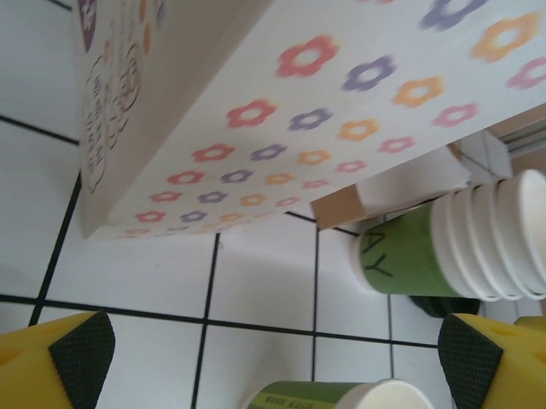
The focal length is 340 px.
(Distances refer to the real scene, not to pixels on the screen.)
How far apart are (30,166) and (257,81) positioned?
0.187m

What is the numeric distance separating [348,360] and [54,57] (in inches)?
12.90

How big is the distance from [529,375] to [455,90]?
75 mm

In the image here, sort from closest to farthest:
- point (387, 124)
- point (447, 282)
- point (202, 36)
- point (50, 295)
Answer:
1. point (202, 36)
2. point (387, 124)
3. point (50, 295)
4. point (447, 282)

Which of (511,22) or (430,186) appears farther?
(430,186)

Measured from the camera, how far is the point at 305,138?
11.7 cm

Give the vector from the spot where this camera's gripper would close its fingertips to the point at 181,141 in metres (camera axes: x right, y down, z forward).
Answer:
(-0.028, -0.053, 0.005)

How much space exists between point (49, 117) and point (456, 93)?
0.229m

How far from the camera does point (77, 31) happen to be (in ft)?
0.771

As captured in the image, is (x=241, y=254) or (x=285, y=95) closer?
(x=285, y=95)

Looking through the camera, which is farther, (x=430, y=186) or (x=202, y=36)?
(x=430, y=186)

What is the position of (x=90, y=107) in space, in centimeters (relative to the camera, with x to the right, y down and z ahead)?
(-10.7, -5.8, 19.8)

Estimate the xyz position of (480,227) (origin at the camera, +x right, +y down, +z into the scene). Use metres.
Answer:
(0.140, 0.014, 0.224)

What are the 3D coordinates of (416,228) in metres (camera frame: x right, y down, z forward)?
(0.117, 0.018, 0.270)

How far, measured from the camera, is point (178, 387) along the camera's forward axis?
213 mm

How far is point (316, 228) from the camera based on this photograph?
0.318 meters

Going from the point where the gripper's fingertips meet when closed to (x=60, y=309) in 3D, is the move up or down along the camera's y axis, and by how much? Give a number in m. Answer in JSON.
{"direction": "down", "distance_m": 0.025}

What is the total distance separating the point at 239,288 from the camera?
25.6cm

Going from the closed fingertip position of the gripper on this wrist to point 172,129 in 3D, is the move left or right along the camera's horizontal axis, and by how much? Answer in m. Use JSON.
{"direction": "left", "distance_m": 0.028}

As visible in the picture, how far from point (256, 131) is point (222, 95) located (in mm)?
25

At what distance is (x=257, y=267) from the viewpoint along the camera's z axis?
27.0 cm

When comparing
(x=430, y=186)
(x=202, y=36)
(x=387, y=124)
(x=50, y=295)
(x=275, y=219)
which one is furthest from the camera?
(x=430, y=186)

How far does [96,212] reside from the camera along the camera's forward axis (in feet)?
0.591

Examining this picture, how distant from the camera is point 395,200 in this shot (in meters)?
0.322

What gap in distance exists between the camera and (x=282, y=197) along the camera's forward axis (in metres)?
0.180

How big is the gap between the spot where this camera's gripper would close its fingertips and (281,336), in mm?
185

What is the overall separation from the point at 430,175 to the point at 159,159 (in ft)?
1.100
